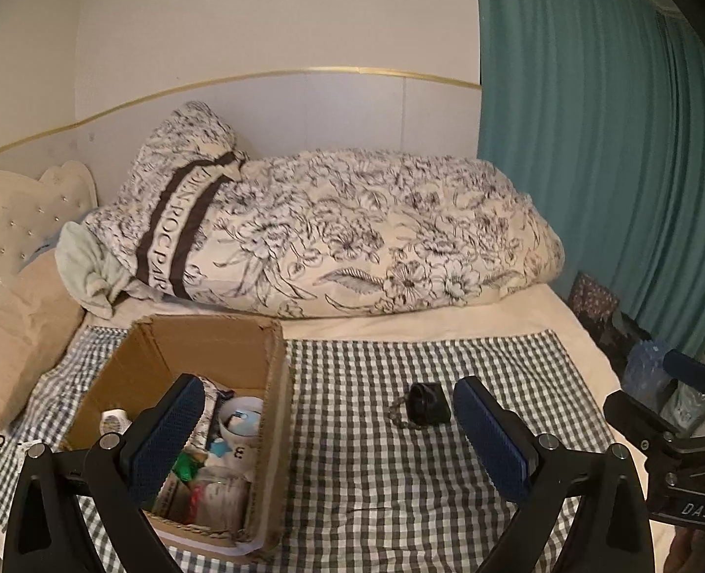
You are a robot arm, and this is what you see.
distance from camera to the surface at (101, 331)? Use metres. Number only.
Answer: 0.512
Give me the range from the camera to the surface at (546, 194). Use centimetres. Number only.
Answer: 124.7
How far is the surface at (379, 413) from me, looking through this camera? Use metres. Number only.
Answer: 0.427
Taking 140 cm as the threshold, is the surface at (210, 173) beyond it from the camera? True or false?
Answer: False.
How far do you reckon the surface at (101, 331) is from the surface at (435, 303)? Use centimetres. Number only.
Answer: 75.7
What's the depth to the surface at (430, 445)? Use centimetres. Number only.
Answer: 37.7
